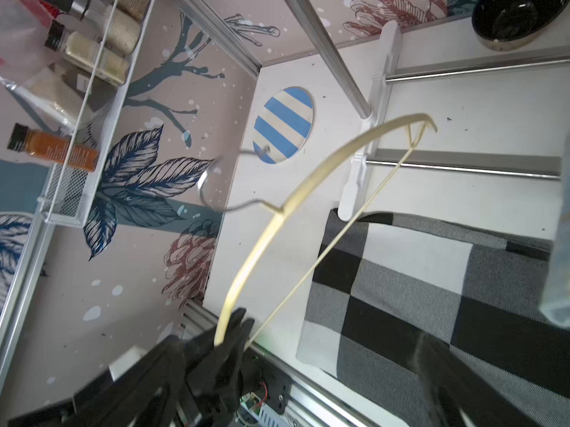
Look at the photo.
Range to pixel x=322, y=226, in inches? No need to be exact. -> Close to 21 inches.
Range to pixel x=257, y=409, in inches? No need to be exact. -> Close to 21 inches.
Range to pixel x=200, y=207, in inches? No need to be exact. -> Close to 29 inches.
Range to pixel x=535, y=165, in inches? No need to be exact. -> Close to 13 inches.
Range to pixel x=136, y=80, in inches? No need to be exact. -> Close to 23 inches.
